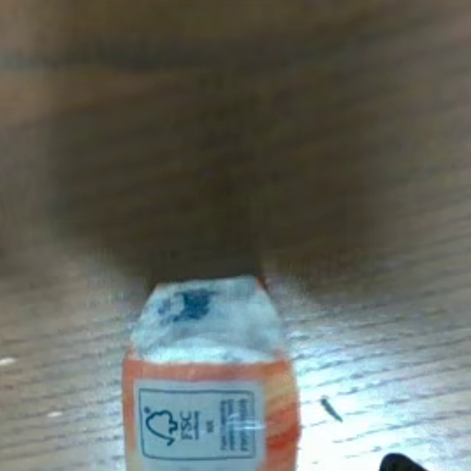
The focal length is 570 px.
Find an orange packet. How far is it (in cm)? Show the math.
Location: (211, 399)
Endpoints: (125, 437), (297, 437)
Apparent size = 297 − 125 = 172 px
True size ≈ 2.5 cm
Depth = focal length × true size ÷ apparent size = 570 × 2.5 ÷ 172 = 8.3 cm
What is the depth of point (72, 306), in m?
0.132
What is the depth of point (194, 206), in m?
0.124
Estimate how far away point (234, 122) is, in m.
0.119
